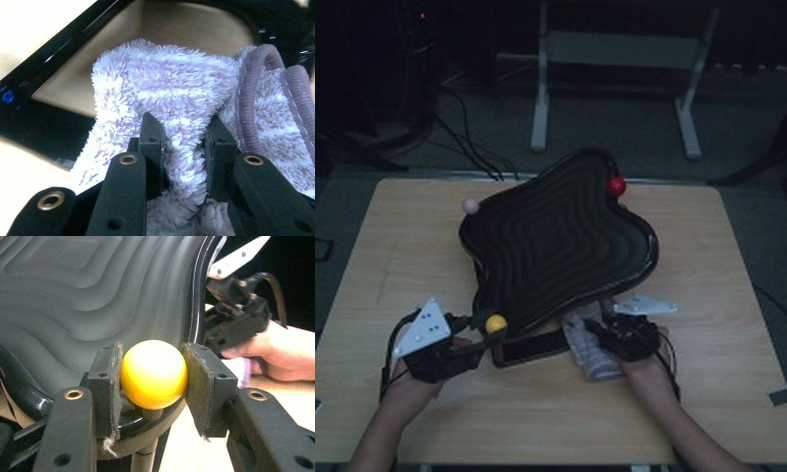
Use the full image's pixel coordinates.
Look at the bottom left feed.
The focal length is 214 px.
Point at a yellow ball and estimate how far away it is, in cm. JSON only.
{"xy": [153, 374], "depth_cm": 9.0}
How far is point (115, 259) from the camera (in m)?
0.214
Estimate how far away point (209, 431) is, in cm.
7.8
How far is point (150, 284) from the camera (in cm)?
19.2
